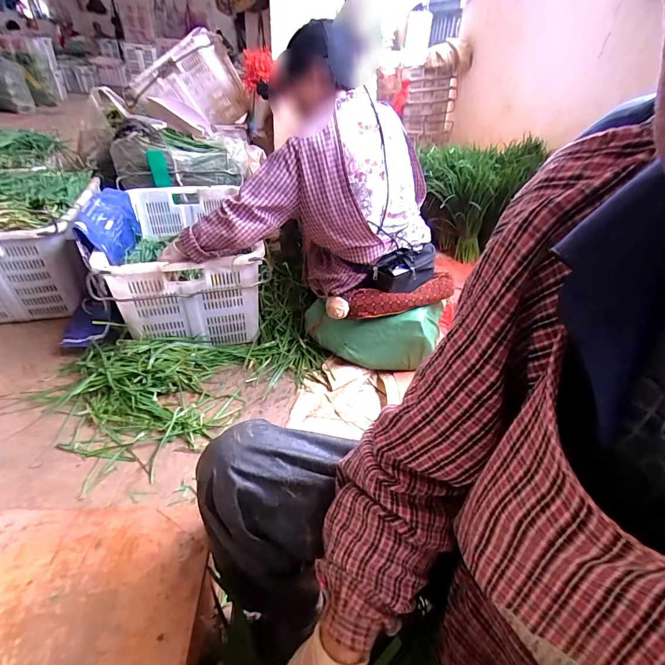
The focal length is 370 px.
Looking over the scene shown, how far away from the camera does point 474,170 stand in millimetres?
1640

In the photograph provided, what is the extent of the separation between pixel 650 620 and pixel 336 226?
90.5cm

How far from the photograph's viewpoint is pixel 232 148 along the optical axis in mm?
1489

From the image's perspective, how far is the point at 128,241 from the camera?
3.941ft

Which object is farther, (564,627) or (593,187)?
(564,627)

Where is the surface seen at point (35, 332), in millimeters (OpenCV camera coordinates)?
(-943, 1, 1184)

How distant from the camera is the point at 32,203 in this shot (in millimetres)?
1076

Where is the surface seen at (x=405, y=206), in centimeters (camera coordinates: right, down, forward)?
(20.3, -35.0, 103.6)

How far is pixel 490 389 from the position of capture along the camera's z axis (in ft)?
0.891

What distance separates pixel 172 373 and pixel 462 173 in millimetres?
1437

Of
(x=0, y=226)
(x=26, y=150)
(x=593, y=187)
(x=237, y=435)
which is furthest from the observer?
(x=26, y=150)

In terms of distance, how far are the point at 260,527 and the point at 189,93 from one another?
5.861ft

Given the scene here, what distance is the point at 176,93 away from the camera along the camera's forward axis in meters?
1.519

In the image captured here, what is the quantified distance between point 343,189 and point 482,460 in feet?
2.591

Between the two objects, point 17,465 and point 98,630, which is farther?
point 17,465

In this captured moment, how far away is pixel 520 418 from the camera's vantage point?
0.790 feet

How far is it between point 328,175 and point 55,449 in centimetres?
92.8

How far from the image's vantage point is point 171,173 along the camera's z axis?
4.597ft

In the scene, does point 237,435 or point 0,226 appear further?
point 0,226

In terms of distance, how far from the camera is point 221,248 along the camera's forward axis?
950mm

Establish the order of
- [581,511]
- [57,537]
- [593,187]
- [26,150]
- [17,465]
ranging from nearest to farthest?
[581,511], [593,187], [57,537], [17,465], [26,150]

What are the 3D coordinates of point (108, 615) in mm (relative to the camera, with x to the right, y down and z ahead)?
(-273, 344, 454)

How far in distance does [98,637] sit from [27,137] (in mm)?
1761
